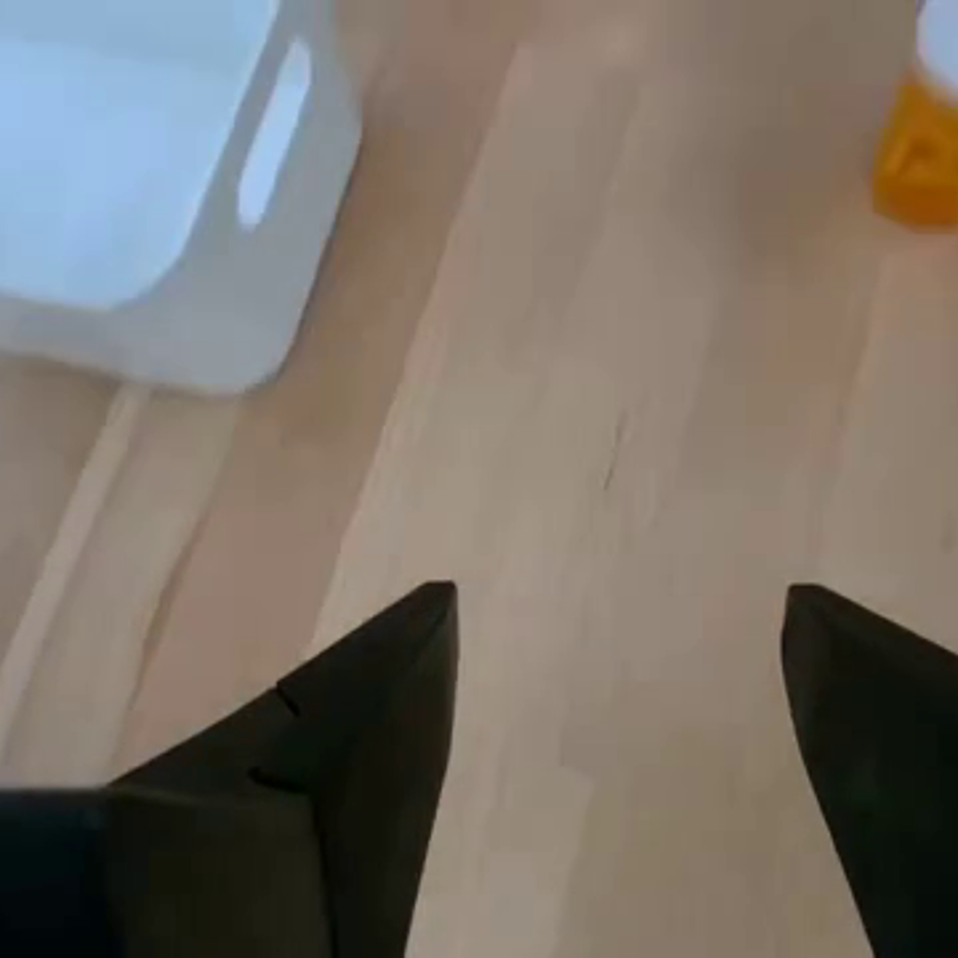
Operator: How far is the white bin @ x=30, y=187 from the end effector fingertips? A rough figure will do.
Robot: 31cm.
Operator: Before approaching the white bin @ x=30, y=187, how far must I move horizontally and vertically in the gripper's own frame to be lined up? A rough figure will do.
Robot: Left by 20cm, then up by 5cm.
